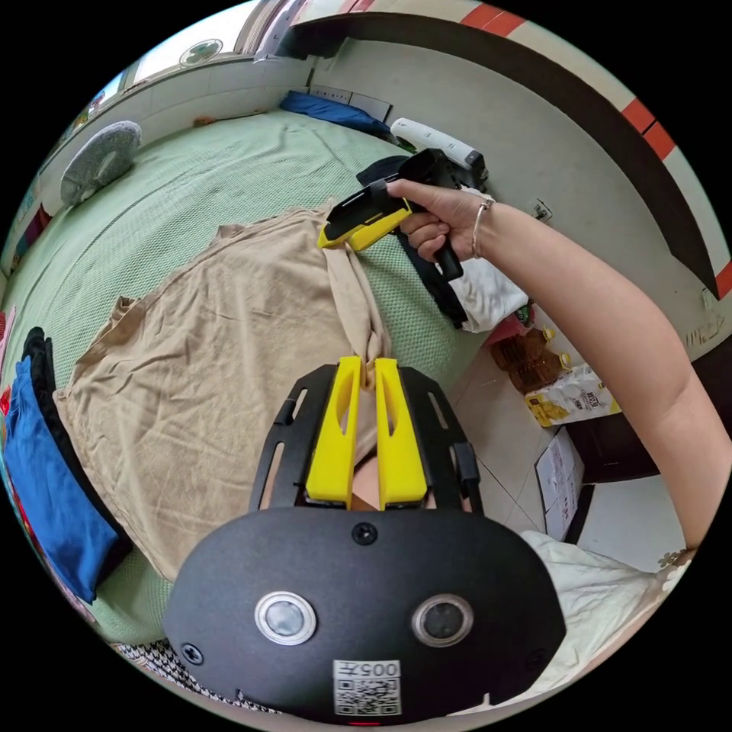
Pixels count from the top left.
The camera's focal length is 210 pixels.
Is the spot at pixel column 338, row 518 more than 2 cm from where the picture was taken?
=> Yes
The spot at pixel column 243, row 428 is how far from the camera (cm)?
=> It's roughly 19.4 cm from the lens.
Check which of the spot at pixel column 265, row 351 and the spot at pixel column 493, row 524 is farther from the camera.
=> That's the spot at pixel column 265, row 351.
What's the camera depth reading for the spot at pixel column 295, row 204 (cm)?
=> The depth is 28.2 cm.
Which is the more distant of the spot at pixel column 441, row 242 and the spot at pixel column 494, row 434?
=> The spot at pixel column 494, row 434 is more distant.
Not the pixel distance, the real one: how far is the spot at pixel column 243, row 428 from the spot at pixel column 265, row 351 (cm)?
=> I get 8.7 cm.
